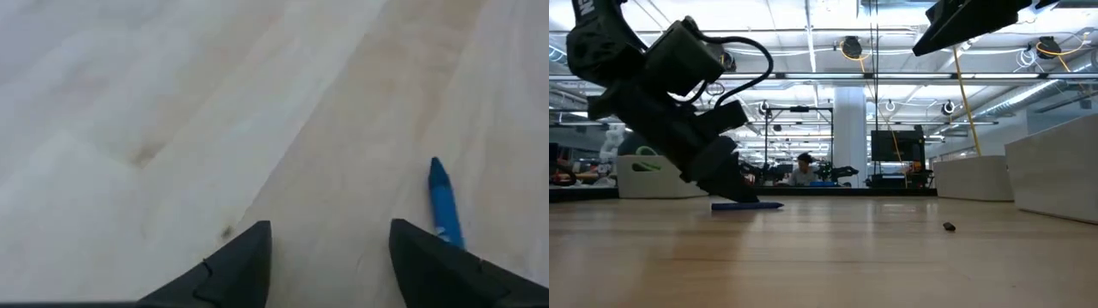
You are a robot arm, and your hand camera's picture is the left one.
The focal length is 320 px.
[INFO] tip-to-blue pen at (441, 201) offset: Right by 4 cm, then up by 1 cm, then forward by 1 cm.
